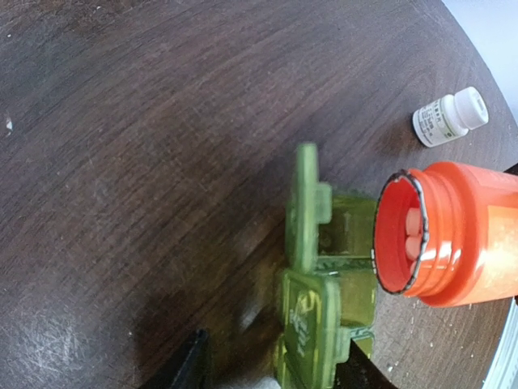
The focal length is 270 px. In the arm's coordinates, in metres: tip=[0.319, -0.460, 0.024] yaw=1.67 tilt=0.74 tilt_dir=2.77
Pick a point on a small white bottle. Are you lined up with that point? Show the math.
Small white bottle: pixel (448, 117)
Going straight down, the gripper lands at: (269, 344)
Offset right in the picture ≈ 0.114 m
Offset up in the picture ≈ 0.115 m
Picture right, in the arm's axes = (cos(yaw), sin(yaw)) = (cos(1.67), sin(1.67)) = (-0.099, 0.995)
Picture up, in the arm's axes = (-sin(yaw), cos(yaw)) = (-0.995, -0.099)
Move = offset right × picture right + offset up × picture up = 0.114 × (-0.099, 0.995) + 0.115 × (-0.995, -0.099) = (-0.126, 0.102) m
Target = tip + move = (0.319, -0.460) + (-0.126, 0.102) = (0.193, -0.358) m
Distance to move = √((-0.126)² + 0.102²) = 0.162 m
Lined up (within 0.02 m)? 0.162 ≥ 0.02, so no
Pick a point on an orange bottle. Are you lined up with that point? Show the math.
Orange bottle: pixel (464, 263)
Going straight down, the gripper lands at: (269, 344)
Offset right in the picture ≈ 0.040 m
Offset up in the picture ≈ 0.028 m
Picture right, in the arm's axes = (cos(yaw), sin(yaw)) = (cos(1.67), sin(1.67)) = (-0.099, 0.995)
Picture up, in the arm's axes = (-sin(yaw), cos(yaw)) = (-0.995, -0.099)
Move = offset right × picture right + offset up × picture up = 0.040 × (-0.099, 0.995) + 0.028 × (-0.995, -0.099) = (-0.032, 0.037) m
Target = tip + move = (0.319, -0.460) + (-0.032, 0.037) = (0.287, -0.423) m
Distance to move = √((-0.032)² + 0.037²) = 0.049 m
Lined up (within 0.02 m)? 0.049 ≥ 0.02, so no
